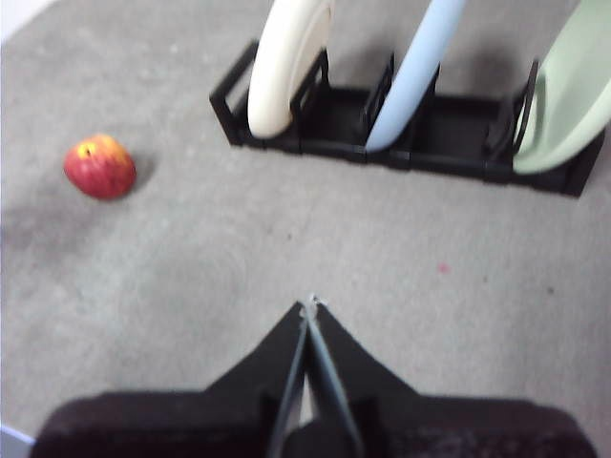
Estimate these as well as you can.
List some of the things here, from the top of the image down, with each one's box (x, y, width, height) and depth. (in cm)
1. white plate: [247, 0, 86, 138], 39.6 cm
2. white plate: [366, 0, 100, 151], 34.8 cm
3. green plate: [514, 0, 97, 174], 38.7 cm
4. black dish rack: [210, 41, 394, 156], 48.1 cm
5. red apple: [64, 135, 73, 64], 49.4 cm

